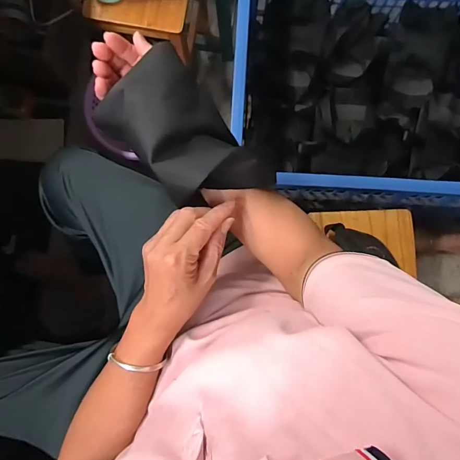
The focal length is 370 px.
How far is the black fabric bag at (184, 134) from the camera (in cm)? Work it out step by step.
Endpoints: (153, 47), (269, 189)
Physical span ≈ 19.1 cm
Apparent span = √((269 − 153)² + (189 − 47)²) = 183 px
Distance from the camera = focal length × physical span ÷ apparent span = 370 × 19.1 ÷ 183 = 38.6 cm
